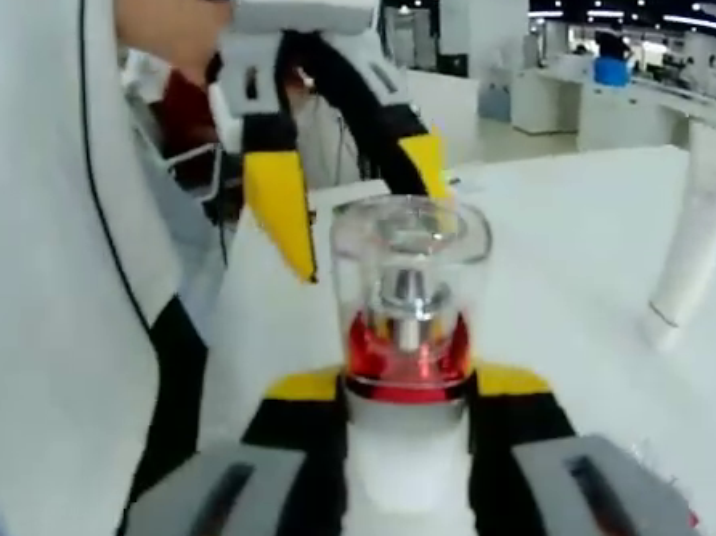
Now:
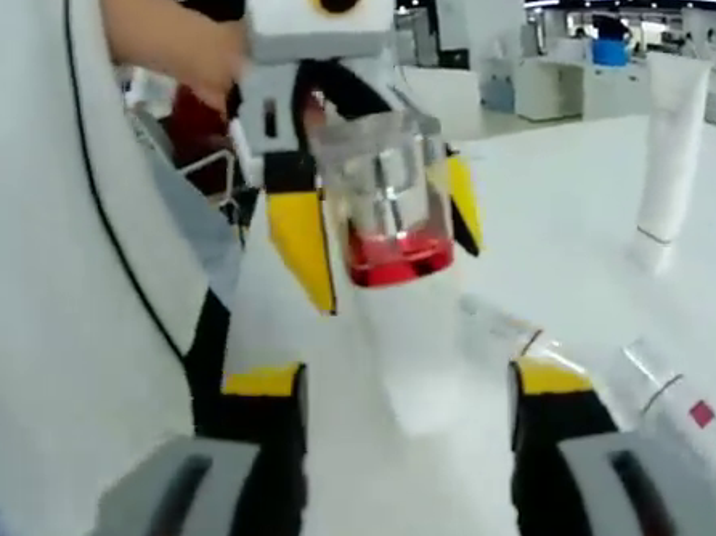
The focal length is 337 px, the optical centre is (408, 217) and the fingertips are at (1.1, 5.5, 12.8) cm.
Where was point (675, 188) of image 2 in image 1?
[697, 269]
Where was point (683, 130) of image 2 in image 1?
out of view
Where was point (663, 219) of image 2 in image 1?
[678, 299]
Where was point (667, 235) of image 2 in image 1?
[678, 316]
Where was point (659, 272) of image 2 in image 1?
[664, 349]
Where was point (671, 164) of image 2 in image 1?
[699, 244]
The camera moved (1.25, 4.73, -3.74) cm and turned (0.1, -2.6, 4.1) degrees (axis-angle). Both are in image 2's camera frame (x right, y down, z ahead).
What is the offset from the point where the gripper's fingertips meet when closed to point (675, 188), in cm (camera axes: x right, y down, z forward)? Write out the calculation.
In image 1: (697, 269)
Lens distortion: too large to triangulate
Depth by eye: about 20.5 cm
Right of the camera: about 21.2 cm
Down from the camera: about -2.3 cm
Offset = (right, down, depth) - fingertips = (21.2, -2.3, 20.5) - (1.1, 5.5, 12.8) = (20.1, -7.8, 7.7) cm
Between the fingers? no
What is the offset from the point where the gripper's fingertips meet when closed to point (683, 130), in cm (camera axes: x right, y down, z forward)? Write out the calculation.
In image 1: out of view, so can't triangulate
Depth by eye: about 18.3 cm
Right of the camera: about 20.5 cm
Down from the camera: about -6.5 cm
Offset = (right, down, depth) - fingertips = (20.5, -6.5, 18.3) - (1.1, 5.5, 12.8) = (19.4, -12.0, 5.5) cm
Between the fingers? no
